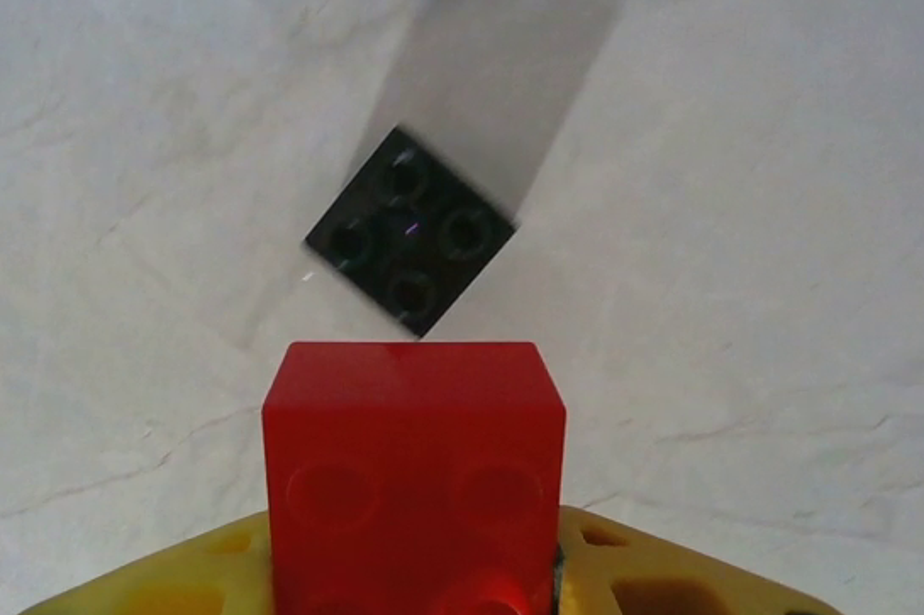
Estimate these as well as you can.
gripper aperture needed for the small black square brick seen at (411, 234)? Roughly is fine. 0.03 meters
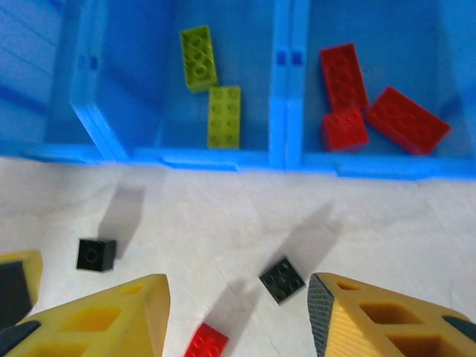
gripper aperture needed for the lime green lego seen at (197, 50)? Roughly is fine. 0.03 meters
